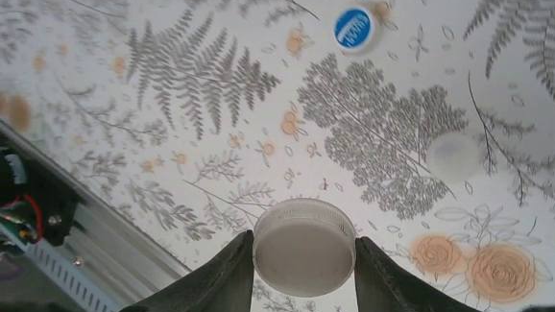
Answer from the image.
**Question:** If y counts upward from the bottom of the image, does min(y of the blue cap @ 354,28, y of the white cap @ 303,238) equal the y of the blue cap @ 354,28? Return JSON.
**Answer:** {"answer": "no"}

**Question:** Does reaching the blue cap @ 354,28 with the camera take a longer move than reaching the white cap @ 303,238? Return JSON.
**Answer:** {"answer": "yes"}

